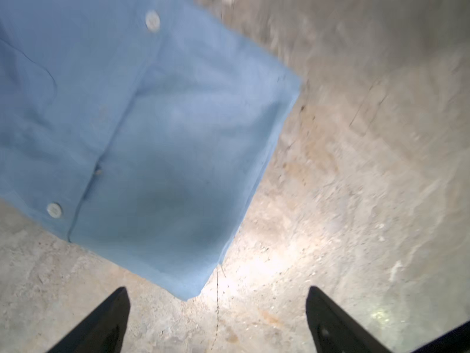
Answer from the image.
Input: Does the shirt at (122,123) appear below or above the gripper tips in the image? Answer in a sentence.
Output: The shirt at (122,123) appears above the gripper tips in the image.
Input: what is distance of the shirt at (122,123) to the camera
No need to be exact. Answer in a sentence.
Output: The shirt at (122,123) sits about 156 millimeters away.
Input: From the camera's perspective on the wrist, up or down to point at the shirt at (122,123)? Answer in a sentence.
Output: It's up.
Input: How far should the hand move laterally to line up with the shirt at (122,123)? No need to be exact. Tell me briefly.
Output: Should be 73 millimeters left.
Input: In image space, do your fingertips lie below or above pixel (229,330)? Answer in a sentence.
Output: The fingertips appear above pixel (229,330) in the photo.
